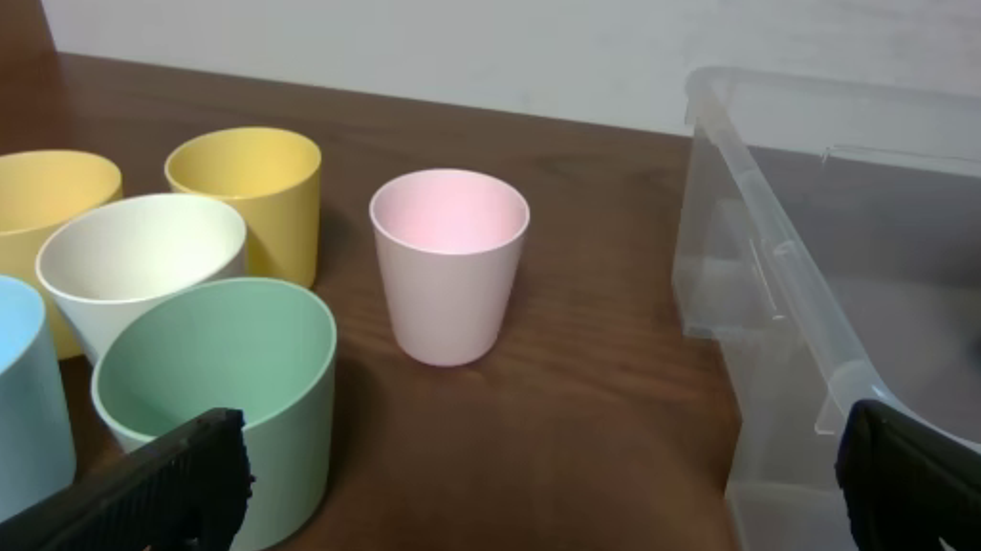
[request] Suppose the container @ x=865, y=186 gets nudged to the right in the picture; would it end up more centred?
[reply] no
[request] Quick one: tapping the pink cup @ x=448, y=215 to move it farther from the green cup @ x=232, y=347. left or right side, as seen in the image?
[reply] left
[request] If a card slides sideways across the lens and the yellow cup @ x=2, y=199 is still visible after the pink cup @ x=448, y=215 is hidden, which side did the card come from, right or left?
[reply] right
[request] Suppose a light puff of air blows the green cup @ x=232, y=347 slightly toward the camera's left. Do the green cup @ x=232, y=347 and the yellow cup @ x=2, y=199 end up further apart or closer together?
[reply] closer together
[request] Looking at a transparency of this image from its reverse side, is the container @ x=865, y=186 to the right or left?
[reply] left
